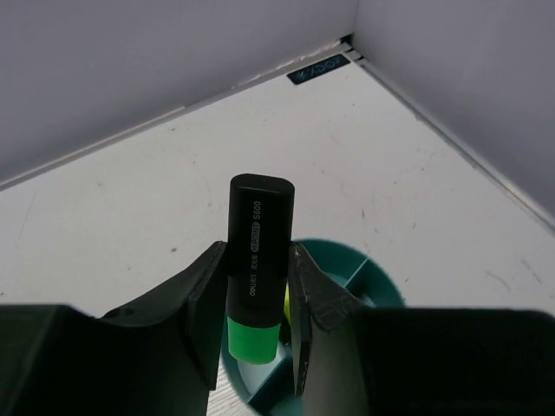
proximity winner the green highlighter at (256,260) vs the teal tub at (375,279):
the green highlighter
